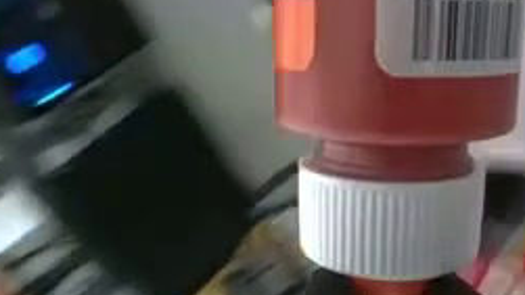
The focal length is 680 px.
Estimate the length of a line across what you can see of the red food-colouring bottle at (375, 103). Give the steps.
Actual size ≈ 3.0 cm
Edges: (277, 103), (515, 103)
Apparent size = 515 − 277 = 238 px
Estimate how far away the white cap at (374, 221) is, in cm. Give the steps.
Actual size ≈ 2.5 cm
Edges: (299, 221), (479, 223)
Apparent size = √((479 − 299)² + (223 − 221)²) = 180 px
Distance = focal length × actual size ÷ apparent size = 680 × 2.5 ÷ 180 = 9.4 cm
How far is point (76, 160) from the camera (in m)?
2.16
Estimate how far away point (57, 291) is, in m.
2.67
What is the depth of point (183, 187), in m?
2.31
